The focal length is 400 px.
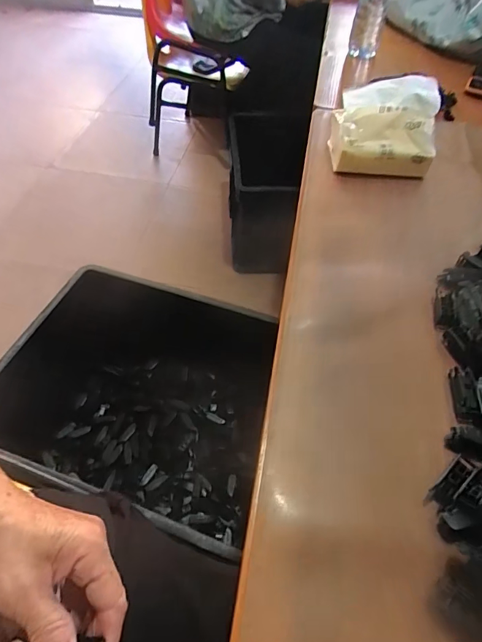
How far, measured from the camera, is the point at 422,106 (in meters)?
0.580

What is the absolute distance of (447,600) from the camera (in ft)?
0.887

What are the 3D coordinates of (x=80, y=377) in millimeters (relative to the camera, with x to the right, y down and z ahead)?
(-412, 145, 1035)

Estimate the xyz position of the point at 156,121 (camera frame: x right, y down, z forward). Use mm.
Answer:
(-357, -846, 1714)

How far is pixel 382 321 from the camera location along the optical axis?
43.1 centimetres

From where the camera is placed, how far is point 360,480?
329mm

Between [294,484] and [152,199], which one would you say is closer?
[294,484]

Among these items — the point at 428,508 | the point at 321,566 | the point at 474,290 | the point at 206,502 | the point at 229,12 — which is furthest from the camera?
the point at 229,12

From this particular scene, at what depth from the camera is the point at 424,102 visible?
57.9 cm

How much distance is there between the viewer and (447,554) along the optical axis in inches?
11.40

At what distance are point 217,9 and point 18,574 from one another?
1548 millimetres

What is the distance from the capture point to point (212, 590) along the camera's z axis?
398 millimetres

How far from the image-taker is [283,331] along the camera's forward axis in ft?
1.300

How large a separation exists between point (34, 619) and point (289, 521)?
0.169m

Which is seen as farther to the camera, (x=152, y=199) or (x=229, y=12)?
(x=152, y=199)

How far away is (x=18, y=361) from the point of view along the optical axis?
1.013 meters

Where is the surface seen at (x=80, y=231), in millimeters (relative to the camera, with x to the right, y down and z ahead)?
(-682, -380, 1721)

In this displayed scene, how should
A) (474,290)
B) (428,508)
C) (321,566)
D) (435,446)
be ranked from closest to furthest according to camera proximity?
(321,566) → (428,508) → (435,446) → (474,290)

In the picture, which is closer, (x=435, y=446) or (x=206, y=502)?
(x=435, y=446)

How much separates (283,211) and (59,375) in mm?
731

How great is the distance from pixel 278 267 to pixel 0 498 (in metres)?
1.091

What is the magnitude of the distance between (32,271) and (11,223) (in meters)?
0.570

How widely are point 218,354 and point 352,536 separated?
731 millimetres
